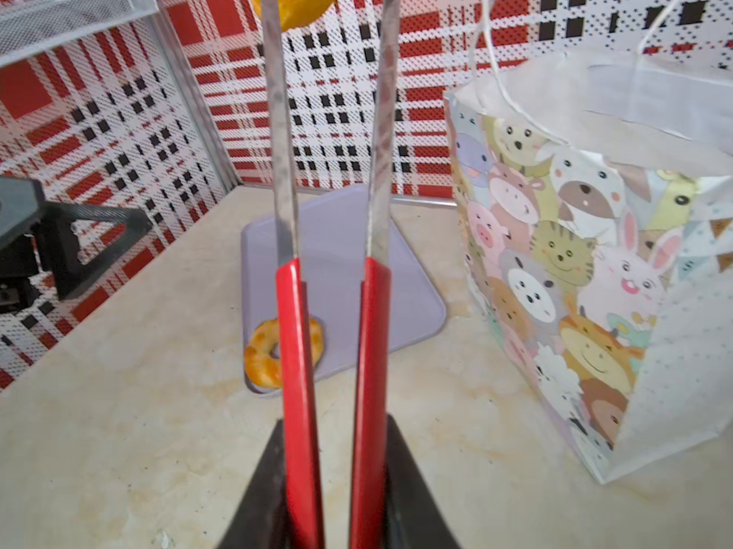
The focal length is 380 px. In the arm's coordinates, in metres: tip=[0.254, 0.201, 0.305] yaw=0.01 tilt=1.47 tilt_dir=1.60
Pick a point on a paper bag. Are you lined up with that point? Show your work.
Paper bag: at (604, 265)
Spot straight below the gripper: (330, 447)
Error right in the picture ≈ 0.148 m
Error up in the picture ≈ 0.126 m
Picture right, in the arm's axes = (cos(yaw), sin(yaw)) = (cos(0.01), sin(0.01)) = (1.000, 0.010)
Picture up, in the arm's axes = (-sin(yaw), cos(yaw)) = (-0.010, 1.000)
Move = error right * picture right + error up * picture up = 0.148 * (1.000, 0.010) + 0.126 * (-0.010, 1.000) = (0.147, 0.127) m
Goal = tip + move = (0.254, 0.201) + (0.147, 0.127) = (0.401, 0.328) m
Distance to move = sqrt(0.147^2 + 0.127^2) = 0.194 m
Lined up (within 0.02 m)? 0.194 >= 0.02, so no
